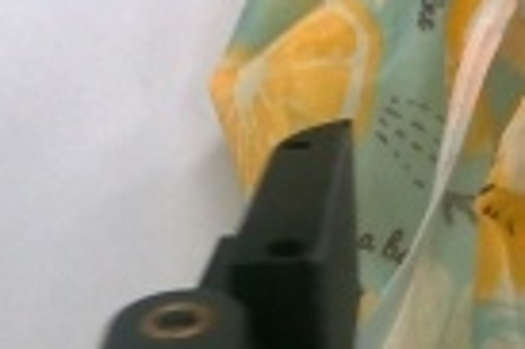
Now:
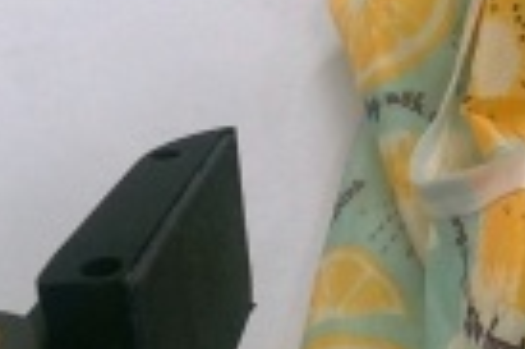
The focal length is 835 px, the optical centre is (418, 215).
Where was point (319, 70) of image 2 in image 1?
[203, 165]
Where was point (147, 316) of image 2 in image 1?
on the gripper
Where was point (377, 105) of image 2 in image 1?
hidden
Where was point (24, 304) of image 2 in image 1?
out of view
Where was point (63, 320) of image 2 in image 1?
on the gripper
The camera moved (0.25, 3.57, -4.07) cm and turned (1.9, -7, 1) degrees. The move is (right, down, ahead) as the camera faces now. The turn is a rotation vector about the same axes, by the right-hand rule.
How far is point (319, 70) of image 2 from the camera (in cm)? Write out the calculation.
In image 1: (203, 165)
Lens distortion: small
With the camera's turn undone = (203, 165) rotated by (-1.9, 7, -1) degrees = (309, 196)
Parallax in y = 196 - 70 = 126 px
Pixels from centre = 196 - 215 = -19 px
Depth = (focal length * move down - pixels from centre * move ahead) / parallax = (835 * 3.57 - (-19) * (-4.07)) / 126 = (2980.95 - 77.33) / 126 = 2903.62 / 126 = 23.0 cm
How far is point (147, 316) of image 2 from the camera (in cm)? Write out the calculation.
In image 1: it moves with the camera, so can't triangulate
Estimated depth ~ 7.6 cm
